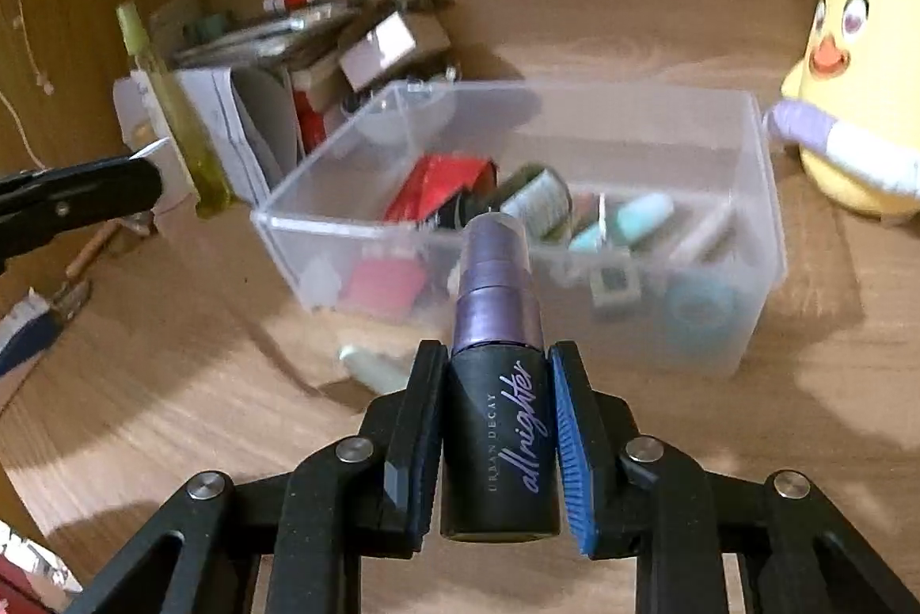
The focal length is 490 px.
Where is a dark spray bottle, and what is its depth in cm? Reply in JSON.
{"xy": [499, 413], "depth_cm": 9.6}
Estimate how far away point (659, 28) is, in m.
0.363
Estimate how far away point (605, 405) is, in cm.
9.4
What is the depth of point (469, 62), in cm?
43.8
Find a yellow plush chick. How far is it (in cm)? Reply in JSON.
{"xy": [895, 55], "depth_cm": 18.6}
